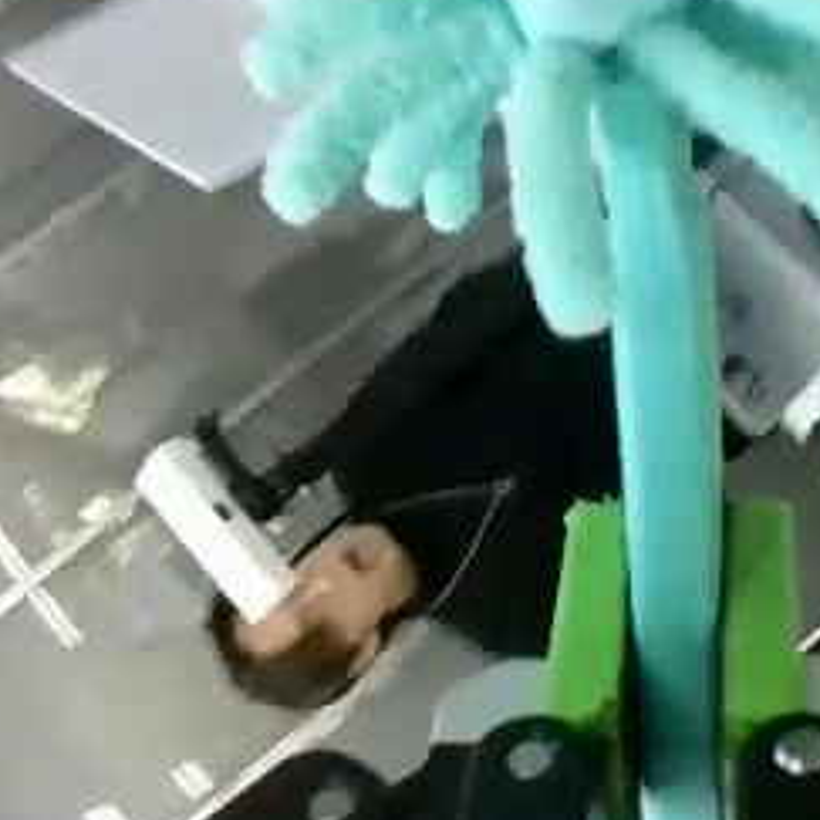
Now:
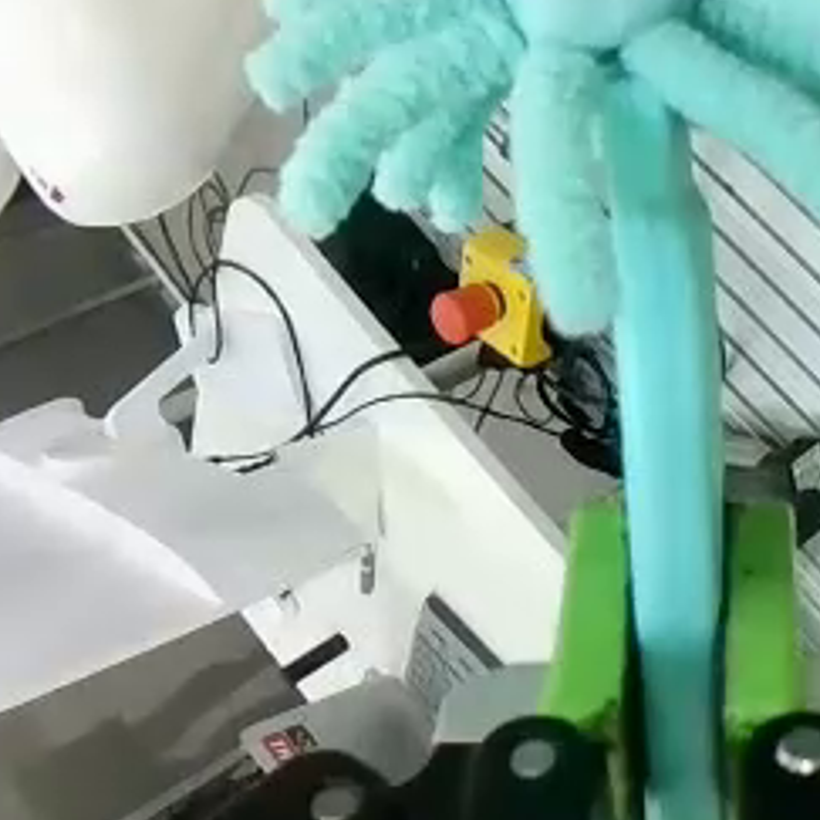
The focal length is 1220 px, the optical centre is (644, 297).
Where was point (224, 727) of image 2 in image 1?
hidden
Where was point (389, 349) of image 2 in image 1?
out of view
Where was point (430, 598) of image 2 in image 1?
hidden
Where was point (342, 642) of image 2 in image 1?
hidden
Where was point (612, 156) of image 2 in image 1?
moved
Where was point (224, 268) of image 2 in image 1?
out of view
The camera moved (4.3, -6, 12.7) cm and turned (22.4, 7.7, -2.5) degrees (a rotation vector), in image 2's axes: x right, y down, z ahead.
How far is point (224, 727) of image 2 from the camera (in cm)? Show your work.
Same point in image 1: hidden, so can't triangulate
Depth ≈ 282.3 cm
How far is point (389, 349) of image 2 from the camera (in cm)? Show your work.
Same point in image 1: out of view, so can't triangulate
Depth ≈ 91.4 cm
